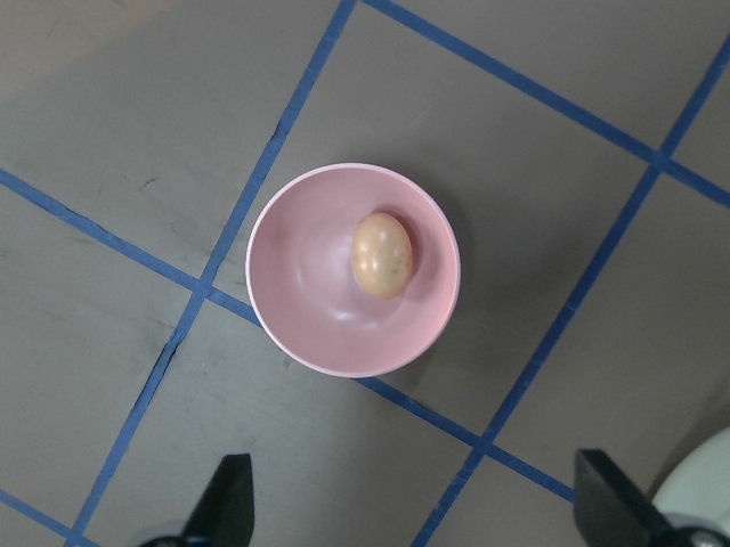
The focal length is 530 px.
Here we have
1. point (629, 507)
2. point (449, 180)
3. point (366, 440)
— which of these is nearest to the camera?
point (629, 507)

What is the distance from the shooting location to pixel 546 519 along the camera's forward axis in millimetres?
370

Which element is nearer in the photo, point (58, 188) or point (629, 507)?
point (629, 507)

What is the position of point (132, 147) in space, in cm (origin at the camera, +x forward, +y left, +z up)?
(35.1, 15.8, 8.3)

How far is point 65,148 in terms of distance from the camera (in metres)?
0.354

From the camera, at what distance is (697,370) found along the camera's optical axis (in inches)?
13.72

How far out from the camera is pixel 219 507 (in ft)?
0.387

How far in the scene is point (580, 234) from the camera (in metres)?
0.340

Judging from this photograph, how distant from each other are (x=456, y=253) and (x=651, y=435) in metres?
0.190

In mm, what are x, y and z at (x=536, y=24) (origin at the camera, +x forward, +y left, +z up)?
(324, -103, 153)

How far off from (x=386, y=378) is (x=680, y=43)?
0.922 feet

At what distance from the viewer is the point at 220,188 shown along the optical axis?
35.1 cm

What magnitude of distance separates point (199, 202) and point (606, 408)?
1.007 feet

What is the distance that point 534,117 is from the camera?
0.332 meters

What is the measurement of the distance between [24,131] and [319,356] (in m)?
0.251

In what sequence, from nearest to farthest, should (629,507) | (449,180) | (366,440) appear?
(629,507) → (449,180) → (366,440)

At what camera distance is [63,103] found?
0.349 meters

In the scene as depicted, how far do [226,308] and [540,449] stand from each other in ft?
0.776

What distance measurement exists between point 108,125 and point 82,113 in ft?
0.064

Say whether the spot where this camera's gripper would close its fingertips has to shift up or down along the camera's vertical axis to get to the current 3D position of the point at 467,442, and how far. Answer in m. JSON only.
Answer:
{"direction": "down", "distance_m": 0.059}

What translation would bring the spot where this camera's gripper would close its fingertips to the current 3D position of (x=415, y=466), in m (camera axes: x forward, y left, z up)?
(0.210, -0.020, -0.078)

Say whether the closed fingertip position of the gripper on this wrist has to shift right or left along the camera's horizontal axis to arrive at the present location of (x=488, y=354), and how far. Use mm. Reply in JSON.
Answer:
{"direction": "right", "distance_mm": 68}

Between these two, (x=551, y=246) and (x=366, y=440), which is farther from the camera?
(x=366, y=440)

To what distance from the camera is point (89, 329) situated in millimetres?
371

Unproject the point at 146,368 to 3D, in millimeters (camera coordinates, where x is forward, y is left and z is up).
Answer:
(372, 158, -68)

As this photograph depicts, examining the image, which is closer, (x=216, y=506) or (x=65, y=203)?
(x=216, y=506)

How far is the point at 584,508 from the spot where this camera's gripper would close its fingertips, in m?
0.050
